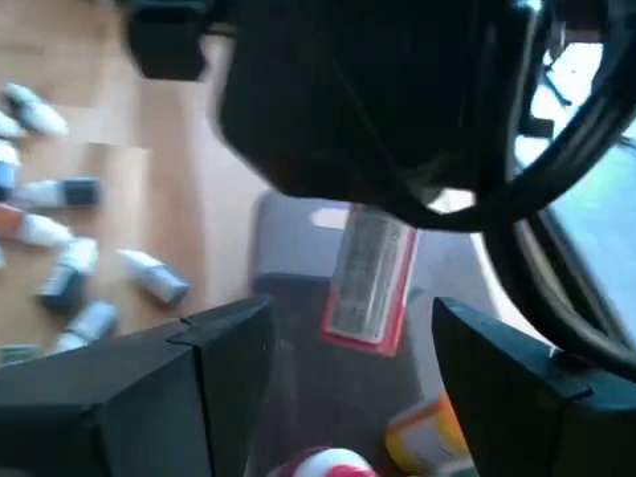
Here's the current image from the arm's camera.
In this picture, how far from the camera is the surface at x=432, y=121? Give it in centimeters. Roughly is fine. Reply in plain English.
Roughly 7 centimetres from the viewpoint.
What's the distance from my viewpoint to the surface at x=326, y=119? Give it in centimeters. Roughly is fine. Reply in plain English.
The camera is 8 centimetres from the surface at x=326, y=119.
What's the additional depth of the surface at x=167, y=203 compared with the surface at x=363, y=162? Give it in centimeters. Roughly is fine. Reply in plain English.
24 centimetres more distance.
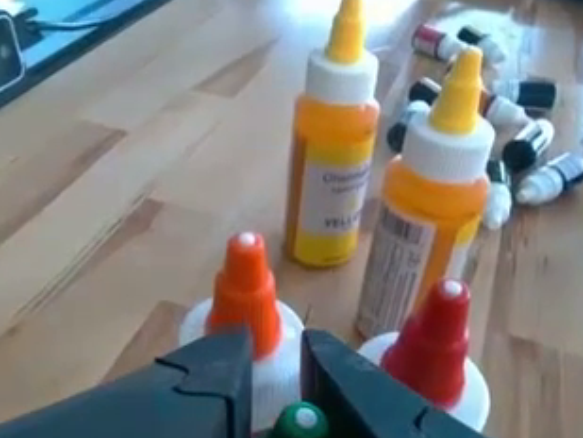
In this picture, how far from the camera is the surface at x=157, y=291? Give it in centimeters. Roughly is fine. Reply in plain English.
Roughly 27 centimetres from the viewpoint.
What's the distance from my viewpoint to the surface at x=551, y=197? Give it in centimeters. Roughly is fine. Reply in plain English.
The camera is 34 centimetres from the surface at x=551, y=197.
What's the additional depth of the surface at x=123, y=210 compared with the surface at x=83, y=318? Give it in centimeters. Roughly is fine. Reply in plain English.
6 centimetres more distance.
